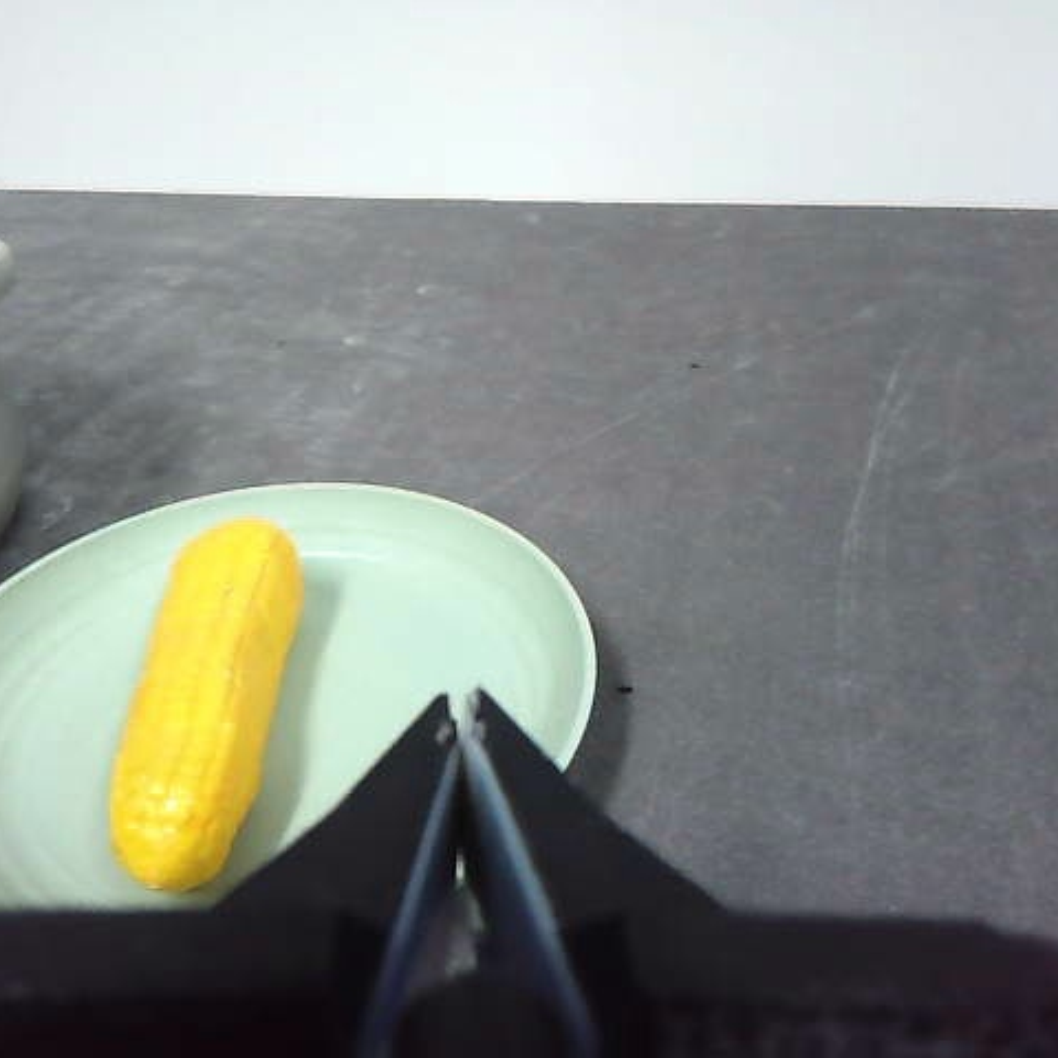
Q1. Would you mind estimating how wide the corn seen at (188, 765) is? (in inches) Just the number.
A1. 1.4

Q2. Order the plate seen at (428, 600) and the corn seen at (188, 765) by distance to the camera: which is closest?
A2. corn

